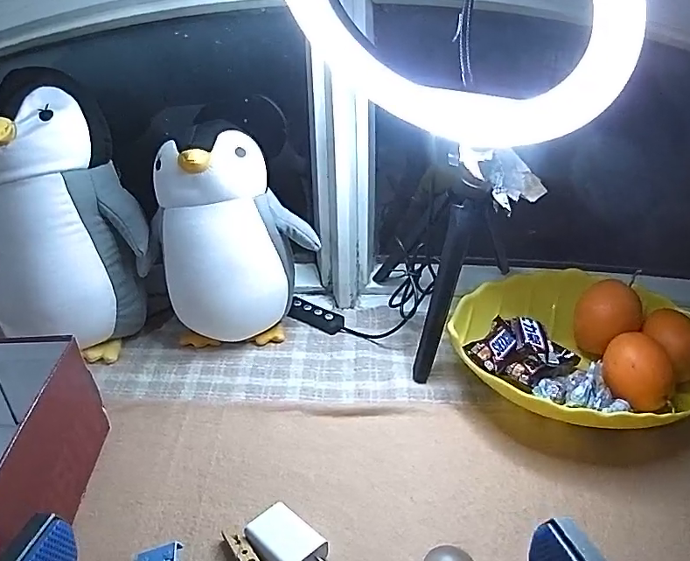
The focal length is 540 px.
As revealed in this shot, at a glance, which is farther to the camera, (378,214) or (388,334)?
(378,214)

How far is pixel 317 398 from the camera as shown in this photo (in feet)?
1.513

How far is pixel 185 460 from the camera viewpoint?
39.7 cm

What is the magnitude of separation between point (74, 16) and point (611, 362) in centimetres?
58.1

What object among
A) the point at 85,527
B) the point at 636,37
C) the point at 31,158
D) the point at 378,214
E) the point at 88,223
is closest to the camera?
the point at 636,37

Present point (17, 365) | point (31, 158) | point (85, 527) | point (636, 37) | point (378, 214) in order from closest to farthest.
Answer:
point (636, 37)
point (85, 527)
point (17, 365)
point (31, 158)
point (378, 214)

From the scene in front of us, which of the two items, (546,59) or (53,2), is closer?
(53,2)

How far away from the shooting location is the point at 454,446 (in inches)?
16.20

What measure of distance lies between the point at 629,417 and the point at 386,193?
0.316m

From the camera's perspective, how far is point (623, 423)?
1.236 ft

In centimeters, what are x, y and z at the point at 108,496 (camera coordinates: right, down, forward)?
(-18.2, 16.3, 36.3)

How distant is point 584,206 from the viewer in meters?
0.572

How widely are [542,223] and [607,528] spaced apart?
35.2 cm

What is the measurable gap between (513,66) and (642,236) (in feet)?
0.873

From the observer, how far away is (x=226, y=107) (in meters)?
0.525

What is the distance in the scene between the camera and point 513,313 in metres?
0.531

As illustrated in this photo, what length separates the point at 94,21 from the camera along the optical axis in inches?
17.16

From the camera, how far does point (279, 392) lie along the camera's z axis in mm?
469

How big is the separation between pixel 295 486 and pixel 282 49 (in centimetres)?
39.8

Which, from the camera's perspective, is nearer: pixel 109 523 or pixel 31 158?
pixel 109 523

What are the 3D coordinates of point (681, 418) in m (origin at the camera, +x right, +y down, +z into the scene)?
(0.292, 0.105, 0.388)

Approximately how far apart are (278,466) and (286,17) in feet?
1.332

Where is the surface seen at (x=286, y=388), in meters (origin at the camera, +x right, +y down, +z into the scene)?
(-0.052, 0.096, 0.474)
